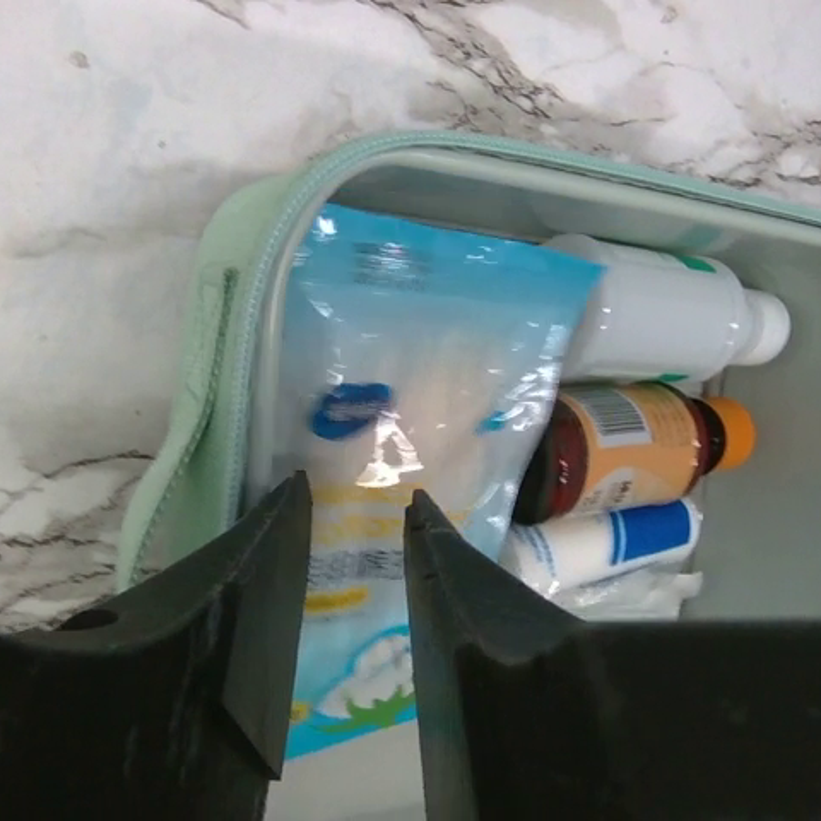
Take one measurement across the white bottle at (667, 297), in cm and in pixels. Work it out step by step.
Physical size ≈ 3.9 cm
Endpoints: (666, 374), (669, 255)
Size in pixels = √((669 - 666)² + (374 - 255)²) = 119 px
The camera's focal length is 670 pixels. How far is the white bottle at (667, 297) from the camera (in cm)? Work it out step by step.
Distance from the camera = focal length × physical size / size in pixels = 670 × 3.9 / 119 = 22.0 cm
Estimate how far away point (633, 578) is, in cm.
26.6
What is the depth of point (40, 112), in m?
0.174
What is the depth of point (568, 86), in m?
0.236
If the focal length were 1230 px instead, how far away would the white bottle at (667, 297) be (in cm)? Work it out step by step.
Distance from the camera = focal length × physical size / size in pixels = 1230 × 3.9 / 119 = 40.3 cm
